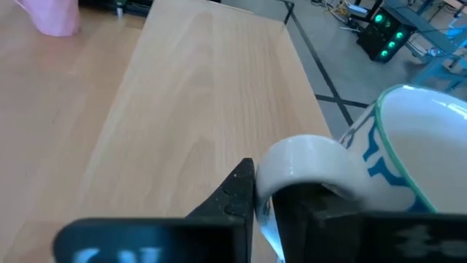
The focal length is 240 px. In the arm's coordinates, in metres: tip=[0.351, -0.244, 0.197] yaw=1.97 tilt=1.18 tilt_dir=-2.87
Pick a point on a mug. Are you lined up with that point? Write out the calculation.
Mug: at (392, 167)
Going straight down, the gripper lands at: (224, 222)
Gap right in the picture ~ 0.028 m
Gap up in the picture ~ -0.021 m (measured parallel to the ground, though from here the point appears above the landing spot)
Picture right, in the arm's axes = (cos(yaw), sin(yaw)) = (cos(1.97), sin(1.97)) = (-0.389, 0.921)
Picture up, in the arm's axes = (-sin(yaw), cos(yaw)) = (-0.921, -0.389)
Move = gap right * picture right + gap up * picture up = 0.028 * (-0.389, 0.921) + (-0.021) * (-0.921, -0.389) = (0.008, 0.034) m
Target = tip + move = (0.351, -0.244) + (0.008, 0.034) = (0.359, -0.210) m
Distance to move = sqrt(0.008**2 + 0.034**2) = 0.035 m
Lined up (within 0.02 m)? 0.035 >= 0.02, so no
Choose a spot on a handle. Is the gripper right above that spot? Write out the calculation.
Handle: at (307, 159)
Going straight down, the gripper lands at: (224, 222)
Gap right in the picture ~ 0.002 m
Gap up in the picture ~ -0.018 m (measured parallel to the ground, though from here the point appears above the landing spot)
Picture right, in the arm's axes = (cos(yaw), sin(yaw)) = (cos(1.97), sin(1.97)) = (-0.389, 0.921)
Picture up, in the arm's axes = (-sin(yaw), cos(yaw)) = (-0.921, -0.389)
Move = gap right * picture right + gap up * picture up = 0.002 * (-0.389, 0.921) + (-0.018) * (-0.921, -0.389) = (0.016, 0.009) m
Target = tip + move = (0.351, -0.244) + (0.016, 0.009) = (0.367, -0.235) m
Distance to move = sqrt(0.016**2 + 0.009**2) = 0.018 m
Lined up (within 0.02 m)? 0.018 < 0.02, so yes
